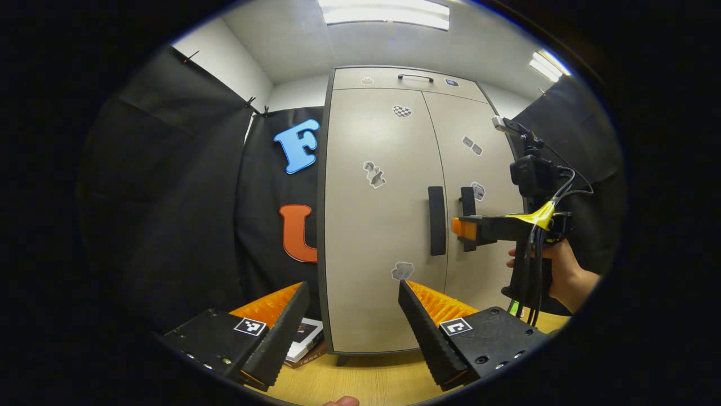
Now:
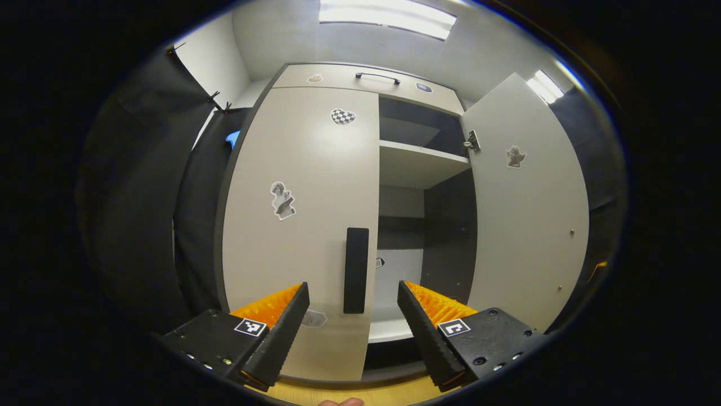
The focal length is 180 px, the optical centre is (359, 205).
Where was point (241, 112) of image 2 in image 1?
[281, 114]
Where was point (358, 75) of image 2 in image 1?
[400, 77]
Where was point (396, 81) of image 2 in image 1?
[430, 79]
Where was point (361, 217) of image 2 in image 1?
[433, 184]
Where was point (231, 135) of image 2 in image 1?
[279, 135]
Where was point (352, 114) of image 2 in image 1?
[409, 109]
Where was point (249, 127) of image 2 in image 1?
[328, 123]
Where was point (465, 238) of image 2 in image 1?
hidden
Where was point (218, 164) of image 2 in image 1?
[272, 163]
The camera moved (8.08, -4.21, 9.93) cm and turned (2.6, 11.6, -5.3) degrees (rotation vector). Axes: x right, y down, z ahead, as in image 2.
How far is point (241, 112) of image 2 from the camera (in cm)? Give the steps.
Match in image 1: (281, 114)
Lens distortion: too large to triangulate
Depth ≈ 74.2 cm
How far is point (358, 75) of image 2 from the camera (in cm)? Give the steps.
Match in image 1: (400, 77)
Lens distortion: too large to triangulate
Depth ≈ 34.3 cm
